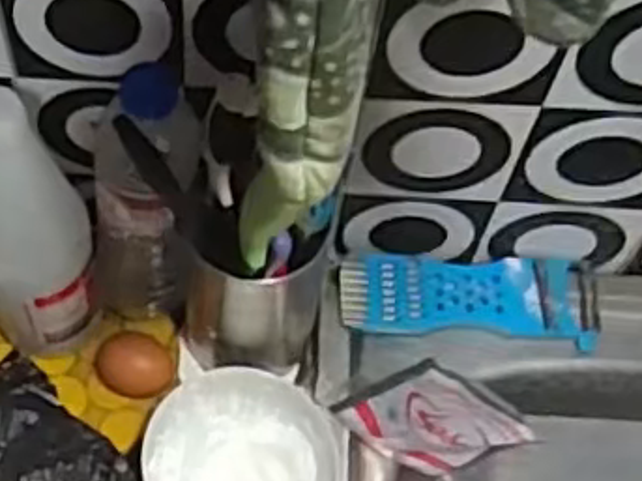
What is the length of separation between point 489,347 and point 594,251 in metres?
0.10

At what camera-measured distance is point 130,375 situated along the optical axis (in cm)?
69.6

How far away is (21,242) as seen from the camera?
0.58m

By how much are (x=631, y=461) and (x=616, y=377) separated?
0.334 feet

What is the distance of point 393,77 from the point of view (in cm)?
60.4

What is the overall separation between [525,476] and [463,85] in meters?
0.24

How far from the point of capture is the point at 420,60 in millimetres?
590

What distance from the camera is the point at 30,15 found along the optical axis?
560mm

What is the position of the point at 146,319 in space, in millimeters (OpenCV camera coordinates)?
(-121, 55, 729)

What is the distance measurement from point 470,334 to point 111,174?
280mm

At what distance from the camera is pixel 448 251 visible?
75.7 cm

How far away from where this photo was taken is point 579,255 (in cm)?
76.1

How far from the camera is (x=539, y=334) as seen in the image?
2.470 ft

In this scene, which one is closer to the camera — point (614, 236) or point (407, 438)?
point (407, 438)

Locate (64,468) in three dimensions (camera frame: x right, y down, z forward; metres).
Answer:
(-0.151, 0.136, 0.613)

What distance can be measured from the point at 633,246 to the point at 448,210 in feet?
0.41

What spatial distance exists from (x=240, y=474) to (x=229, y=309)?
0.400ft

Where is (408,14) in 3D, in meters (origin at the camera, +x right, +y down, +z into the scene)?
(0.043, -0.116, 0.566)

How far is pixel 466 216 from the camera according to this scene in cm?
74.0
